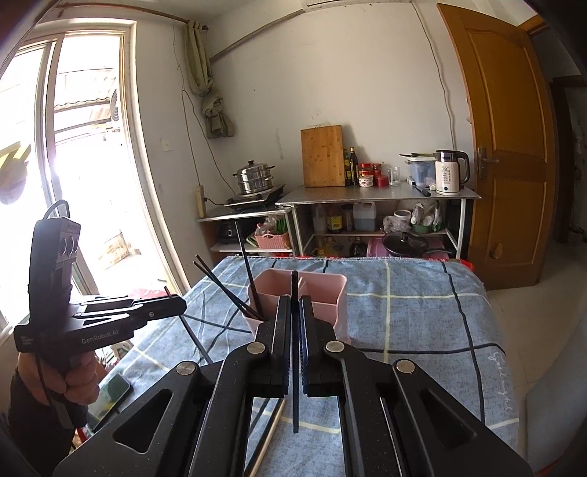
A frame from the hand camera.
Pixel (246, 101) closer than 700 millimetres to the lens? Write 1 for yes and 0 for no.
0
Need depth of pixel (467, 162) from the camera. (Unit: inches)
33
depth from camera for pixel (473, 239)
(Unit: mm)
1087
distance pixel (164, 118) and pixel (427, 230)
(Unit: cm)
196
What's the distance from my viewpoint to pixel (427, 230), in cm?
133
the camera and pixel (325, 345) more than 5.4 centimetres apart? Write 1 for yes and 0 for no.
1
